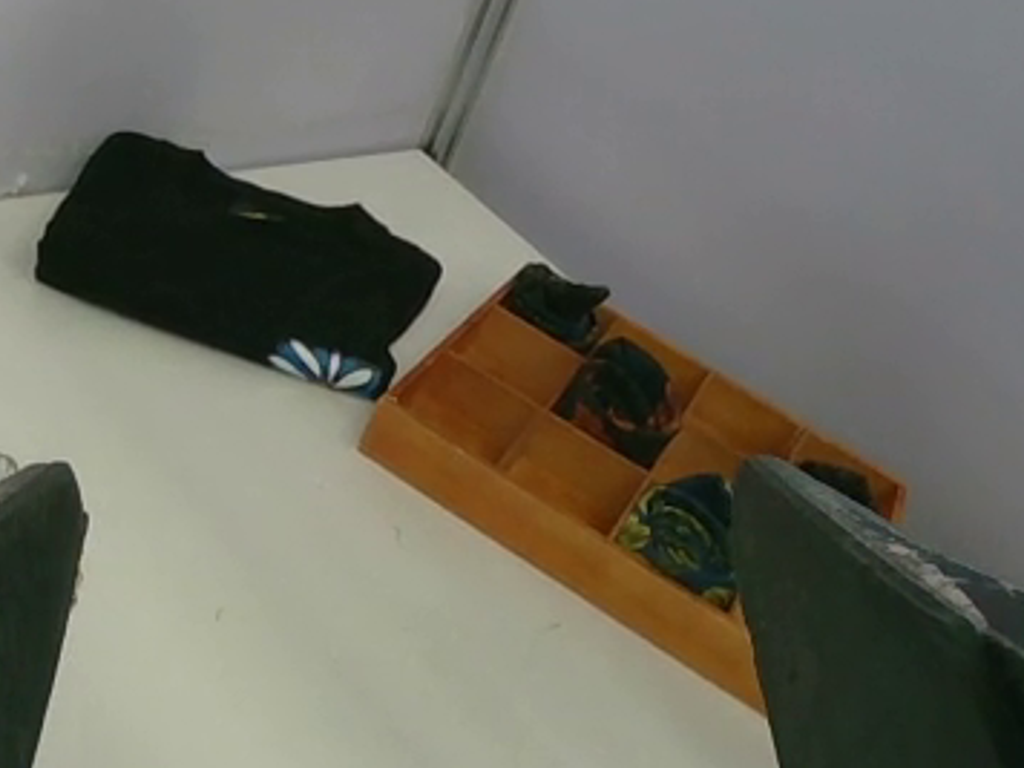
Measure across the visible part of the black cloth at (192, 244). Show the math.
Actual span ≈ 27.0 cm
Endpoints: (64, 200), (412, 320)
Span in pixels = √((412 − 64)² + (320 − 200)²) = 368 px
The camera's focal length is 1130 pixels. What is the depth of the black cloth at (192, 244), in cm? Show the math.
Depth = focal length × actual span ÷ span in pixels = 1130 × 27.0 ÷ 368 = 82.9 cm
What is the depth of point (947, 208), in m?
0.844
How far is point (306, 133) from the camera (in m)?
1.056
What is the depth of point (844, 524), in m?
0.111
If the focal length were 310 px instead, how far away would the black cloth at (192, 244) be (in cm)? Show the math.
Depth = focal length × actual span ÷ span in pixels = 310 × 27.0 ÷ 368 = 22.7 cm
